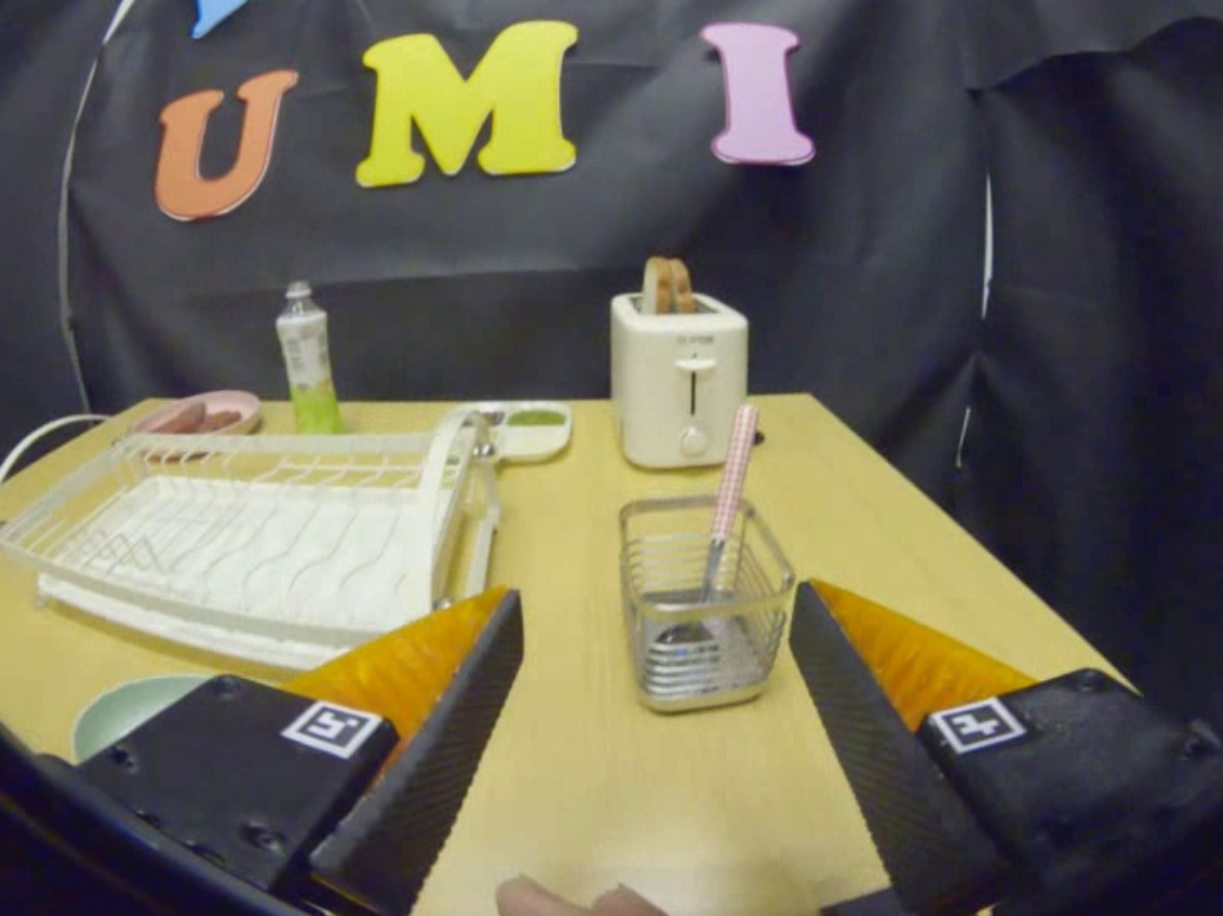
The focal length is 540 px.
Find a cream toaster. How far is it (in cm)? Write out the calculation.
Position in the image: (676, 376)
Edge pixels: (612, 380), (747, 380)
Span in the image = 747 - 612 = 135 px
Physical span ≈ 13.1 cm
Distance = focal length × physical span / span in the image = 540 × 13.1 / 135 = 52.4 cm
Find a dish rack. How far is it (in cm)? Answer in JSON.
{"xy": [241, 546], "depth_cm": 32.1}
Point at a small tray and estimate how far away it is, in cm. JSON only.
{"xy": [524, 426], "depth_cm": 62.0}
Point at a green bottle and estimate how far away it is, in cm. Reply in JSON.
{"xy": [304, 361], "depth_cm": 52.5}
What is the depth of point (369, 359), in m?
0.762
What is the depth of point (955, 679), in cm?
8.2
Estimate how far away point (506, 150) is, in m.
0.711
